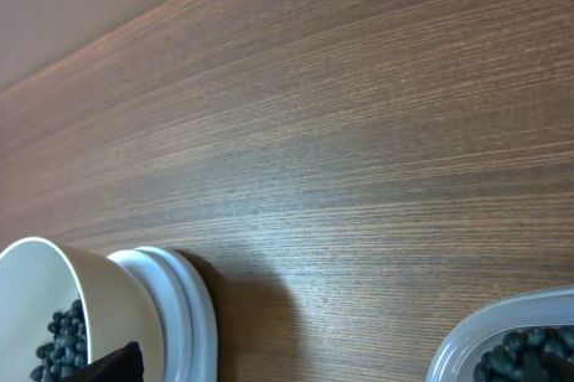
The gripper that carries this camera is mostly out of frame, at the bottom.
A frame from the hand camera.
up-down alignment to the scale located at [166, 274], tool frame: 8 centimeters down
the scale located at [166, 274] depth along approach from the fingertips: 18 centimeters
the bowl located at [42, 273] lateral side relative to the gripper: Left
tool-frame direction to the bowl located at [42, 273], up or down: Down
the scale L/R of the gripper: Left
